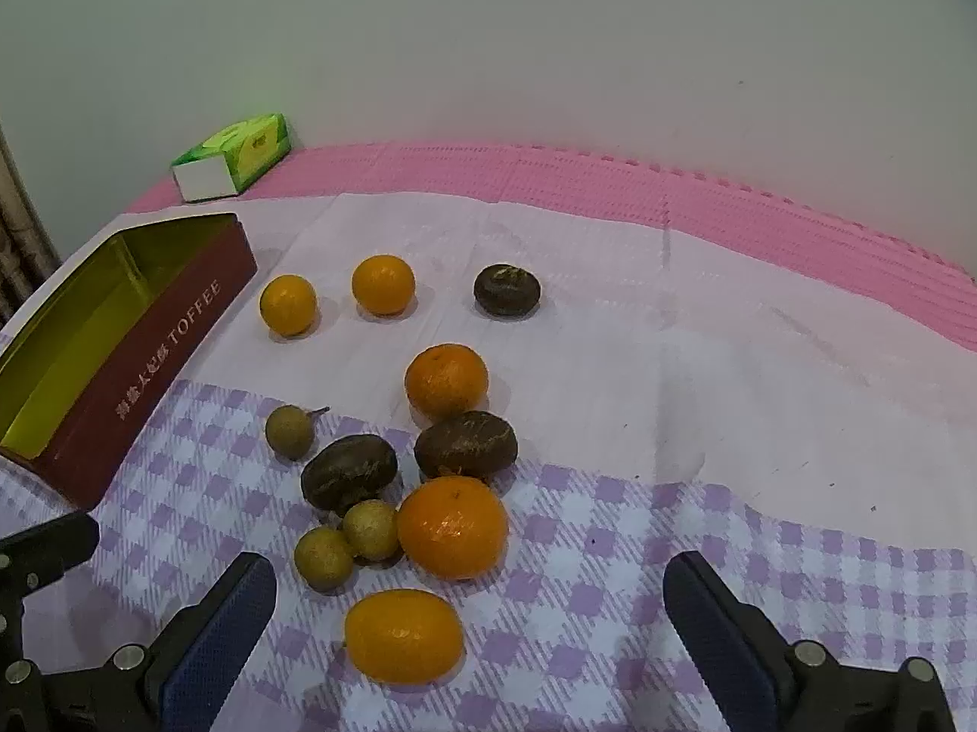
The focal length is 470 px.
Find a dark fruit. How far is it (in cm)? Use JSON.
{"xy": [505, 291], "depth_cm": 25.9}
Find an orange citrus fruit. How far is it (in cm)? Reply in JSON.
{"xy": [446, 377], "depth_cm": 20.3}
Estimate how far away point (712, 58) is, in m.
0.301
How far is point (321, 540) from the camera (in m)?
0.166
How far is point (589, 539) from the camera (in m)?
0.183
